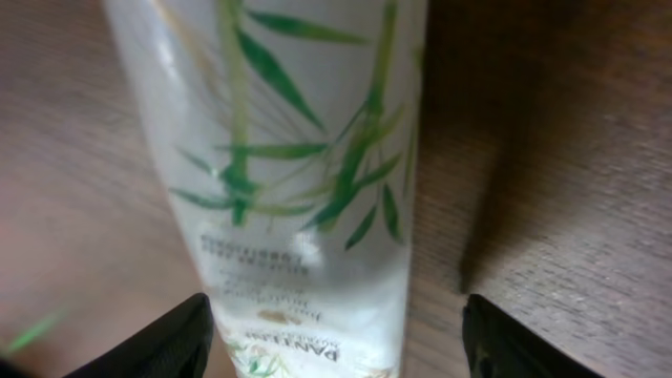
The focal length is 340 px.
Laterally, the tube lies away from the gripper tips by 9 millimeters left.
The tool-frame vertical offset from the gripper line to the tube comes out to 63 millimeters up.
